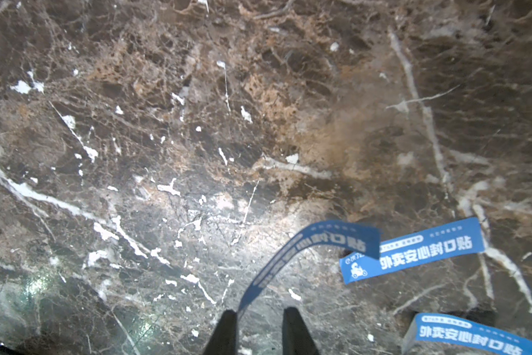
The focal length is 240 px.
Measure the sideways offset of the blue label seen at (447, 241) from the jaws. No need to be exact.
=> right by 11 cm
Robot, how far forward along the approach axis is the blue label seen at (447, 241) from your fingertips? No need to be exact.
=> ~5 cm
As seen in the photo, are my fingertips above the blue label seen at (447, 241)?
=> no
